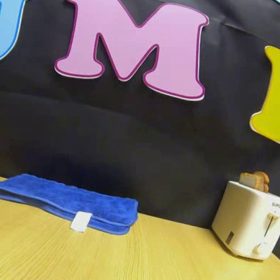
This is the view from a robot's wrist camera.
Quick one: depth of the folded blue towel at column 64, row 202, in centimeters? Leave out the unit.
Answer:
48.1
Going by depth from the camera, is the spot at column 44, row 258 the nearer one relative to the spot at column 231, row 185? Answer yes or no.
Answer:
Yes
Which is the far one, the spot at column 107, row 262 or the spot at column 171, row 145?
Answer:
spot at column 171, row 145
